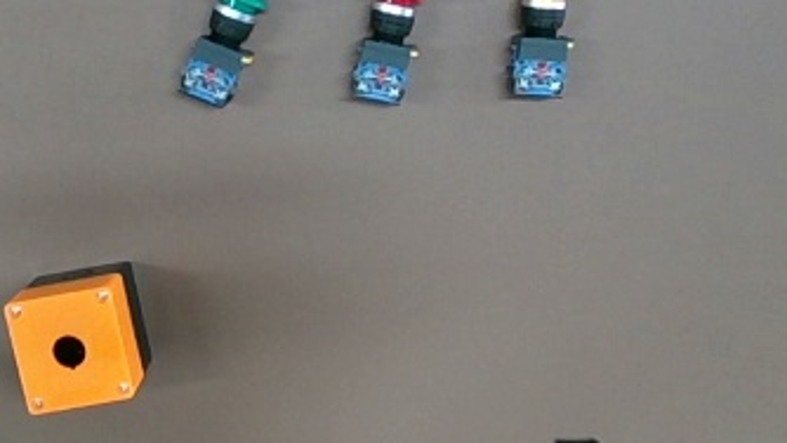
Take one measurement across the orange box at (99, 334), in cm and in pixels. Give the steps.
Actual span ≈ 8.6 cm
Edges: (15, 349), (145, 327)
Apparent span = √((145 − 15)² + (349 − 327)²) = 132 px
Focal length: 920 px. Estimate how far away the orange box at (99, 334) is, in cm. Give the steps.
Distance = focal length × actual span / apparent span = 920 × 8.6 / 132 = 59.9 cm
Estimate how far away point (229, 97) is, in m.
0.638
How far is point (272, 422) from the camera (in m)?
0.673
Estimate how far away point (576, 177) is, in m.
0.651
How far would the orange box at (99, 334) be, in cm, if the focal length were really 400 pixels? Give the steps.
Distance = focal length × actual span / apparent span = 400 × 8.6 / 132 = 26.1 cm
